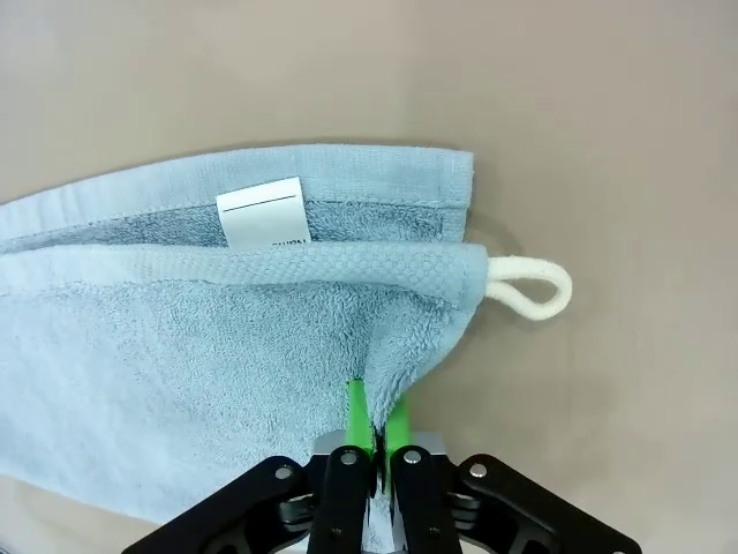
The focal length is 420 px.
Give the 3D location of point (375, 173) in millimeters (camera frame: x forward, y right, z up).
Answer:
(124, 1, 34)

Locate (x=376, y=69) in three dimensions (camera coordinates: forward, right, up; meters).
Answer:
(0.118, 0.002, 0.066)

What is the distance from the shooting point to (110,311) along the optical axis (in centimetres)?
14.2

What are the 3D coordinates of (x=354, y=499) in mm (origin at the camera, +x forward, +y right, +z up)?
(83, -4, -47)

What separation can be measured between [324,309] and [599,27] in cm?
13.0

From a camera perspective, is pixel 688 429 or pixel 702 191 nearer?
pixel 702 191

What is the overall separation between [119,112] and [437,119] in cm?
11.8

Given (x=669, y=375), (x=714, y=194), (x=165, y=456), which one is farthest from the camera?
(x=165, y=456)

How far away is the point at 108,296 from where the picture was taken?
13.9 centimetres

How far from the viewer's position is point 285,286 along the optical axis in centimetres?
13.1

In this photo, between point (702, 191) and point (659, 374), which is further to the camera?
point (659, 374)

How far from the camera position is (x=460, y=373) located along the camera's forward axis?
0.504 feet

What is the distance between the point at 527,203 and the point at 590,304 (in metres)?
0.045

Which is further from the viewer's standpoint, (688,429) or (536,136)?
(688,429)

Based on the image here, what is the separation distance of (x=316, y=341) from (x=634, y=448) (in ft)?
0.514

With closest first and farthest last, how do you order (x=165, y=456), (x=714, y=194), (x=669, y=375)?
(x=714, y=194), (x=669, y=375), (x=165, y=456)

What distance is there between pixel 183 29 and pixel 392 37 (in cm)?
7.4

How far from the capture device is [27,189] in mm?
147

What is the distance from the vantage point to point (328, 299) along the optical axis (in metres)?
0.131

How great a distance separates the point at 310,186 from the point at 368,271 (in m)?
0.034

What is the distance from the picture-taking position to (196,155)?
5.27 inches

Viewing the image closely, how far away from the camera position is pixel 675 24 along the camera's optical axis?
9.6 cm

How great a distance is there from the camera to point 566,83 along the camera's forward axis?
112 mm
